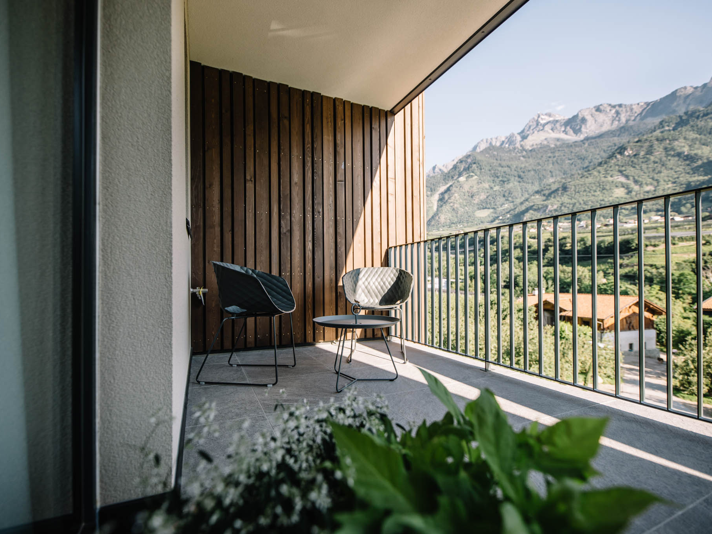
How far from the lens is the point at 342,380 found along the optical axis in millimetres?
2458

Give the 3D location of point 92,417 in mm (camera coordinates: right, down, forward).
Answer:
(-692, 395, 914)

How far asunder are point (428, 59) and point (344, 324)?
106 inches

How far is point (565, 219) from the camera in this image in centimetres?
229

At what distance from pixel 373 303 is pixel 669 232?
7.11 feet

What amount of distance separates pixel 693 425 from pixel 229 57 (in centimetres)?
416

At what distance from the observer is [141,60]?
1.04 meters

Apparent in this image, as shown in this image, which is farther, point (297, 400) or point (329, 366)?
point (329, 366)

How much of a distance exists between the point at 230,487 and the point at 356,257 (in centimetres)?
349

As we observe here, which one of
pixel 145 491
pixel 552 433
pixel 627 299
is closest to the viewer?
pixel 552 433

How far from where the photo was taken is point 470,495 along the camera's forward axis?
48 cm

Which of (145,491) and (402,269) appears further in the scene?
(402,269)

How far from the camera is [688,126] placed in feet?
87.7

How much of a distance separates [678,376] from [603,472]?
78.5 feet

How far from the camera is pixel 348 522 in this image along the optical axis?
0.43m

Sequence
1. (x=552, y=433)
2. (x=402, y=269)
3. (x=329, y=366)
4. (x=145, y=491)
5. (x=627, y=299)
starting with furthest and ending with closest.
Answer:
(x=627, y=299) > (x=402, y=269) > (x=329, y=366) > (x=145, y=491) > (x=552, y=433)

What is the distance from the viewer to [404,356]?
2.98 metres

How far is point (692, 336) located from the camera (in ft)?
56.5

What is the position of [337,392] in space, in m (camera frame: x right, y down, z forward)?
(-0.11, 0.78, 2.18)

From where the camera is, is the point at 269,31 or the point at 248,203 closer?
the point at 269,31

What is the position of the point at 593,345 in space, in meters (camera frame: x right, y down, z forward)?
(1.46, 0.48, 2.19)

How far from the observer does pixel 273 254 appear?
3576mm

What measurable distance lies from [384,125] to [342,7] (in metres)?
1.67
